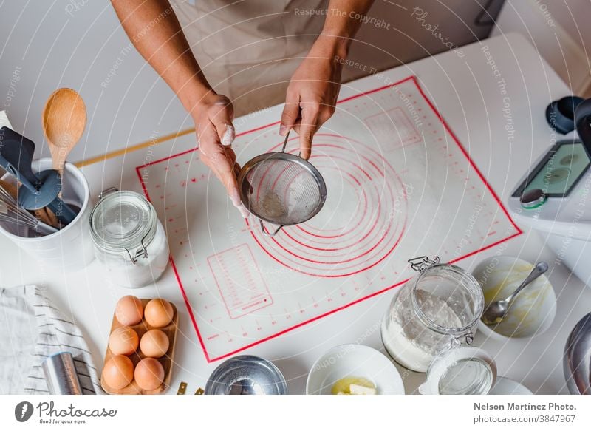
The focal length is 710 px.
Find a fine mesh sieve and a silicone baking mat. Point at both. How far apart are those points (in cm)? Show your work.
Fine mesh sieve: at (281, 188), depth ≈ 109.2 cm
Silicone baking mat: at (343, 239), depth ≈ 111.8 cm
Gap in the image plane ≈ 12.6 cm
Depth gap = 111.8 - 109.2 = 2.6 cm
Straight-line distance = sqrt(gap in the image plane^2 + depth gap^2) = sqrt(12.6^2 + 2.6^2) = 12.9 cm
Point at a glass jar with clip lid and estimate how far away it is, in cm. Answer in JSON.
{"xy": [439, 330], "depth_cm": 91.0}
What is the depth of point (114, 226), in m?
0.98
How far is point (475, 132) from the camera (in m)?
1.24
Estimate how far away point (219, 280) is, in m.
1.06
